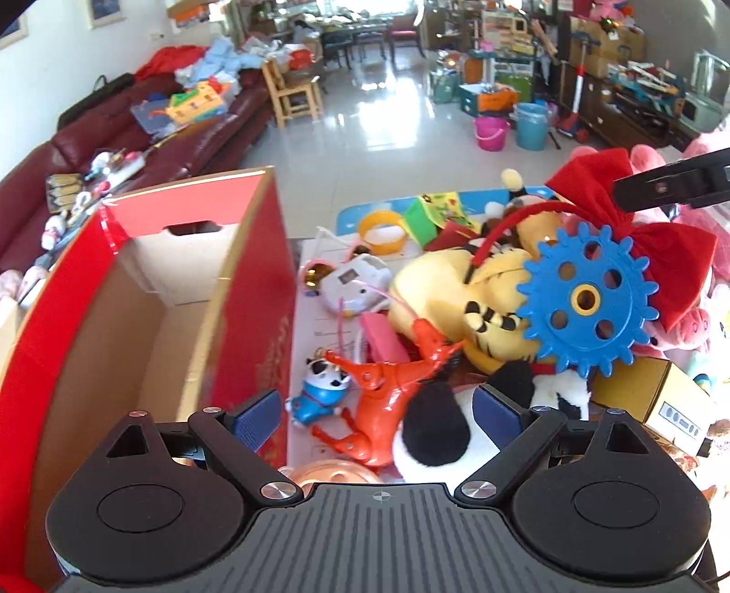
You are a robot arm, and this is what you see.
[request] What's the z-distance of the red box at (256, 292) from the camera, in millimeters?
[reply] I'd estimate 305 millimeters.
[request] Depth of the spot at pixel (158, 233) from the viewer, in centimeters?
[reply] Depth: 39.0 centimeters.
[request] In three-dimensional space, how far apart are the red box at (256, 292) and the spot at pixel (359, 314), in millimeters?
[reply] It comes to 166 millimeters.
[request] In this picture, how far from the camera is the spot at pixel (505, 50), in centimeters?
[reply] Roughly 211.1 centimeters.
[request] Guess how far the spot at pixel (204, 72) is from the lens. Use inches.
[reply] Roughly 70.3 inches from the viewpoint.
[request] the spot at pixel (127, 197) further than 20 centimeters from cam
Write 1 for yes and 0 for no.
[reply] 1
